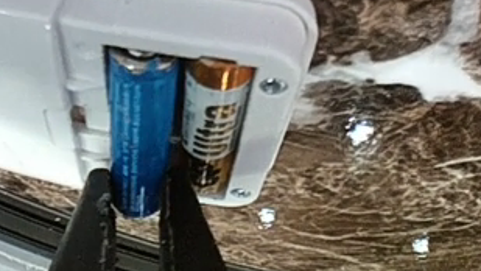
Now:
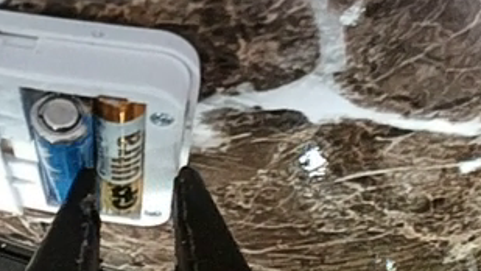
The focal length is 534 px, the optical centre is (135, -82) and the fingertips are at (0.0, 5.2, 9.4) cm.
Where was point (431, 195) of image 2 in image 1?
out of view
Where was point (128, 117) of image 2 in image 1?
[231, 83]
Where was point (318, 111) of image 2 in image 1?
[435, 87]
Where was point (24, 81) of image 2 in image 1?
[108, 38]
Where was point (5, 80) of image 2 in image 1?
[85, 35]
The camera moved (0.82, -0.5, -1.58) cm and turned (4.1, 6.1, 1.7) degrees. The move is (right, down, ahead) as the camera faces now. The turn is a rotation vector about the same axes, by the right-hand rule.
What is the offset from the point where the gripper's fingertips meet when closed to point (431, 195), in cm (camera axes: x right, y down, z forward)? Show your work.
Same point in image 1: out of view, so can't triangulate
Depth by eye ≈ 11.6 cm
Right of the camera ≈ 8.0 cm
Down from the camera ≈ 7.5 cm
Offset = (right, down, depth) − fingertips = (8.0, 7.5, 11.6) − (0.0, 5.2, 9.4) = (8.0, 2.3, 2.2) cm
Is that point where the fingertips would close? no
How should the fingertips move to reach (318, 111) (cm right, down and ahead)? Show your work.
Same point in image 1: (435, 87)
Lens distortion: too large to triangulate
Depth by eye ≈ 10.1 cm
Right of the camera ≈ 3.8 cm
Down from the camera ≈ 4.0 cm
Offset = (right, down, depth) − fingertips = (3.8, 4.0, 10.1) − (0.0, 5.2, 9.4) = (3.8, -1.2, 0.7) cm
Is that point where the fingertips would close? maybe
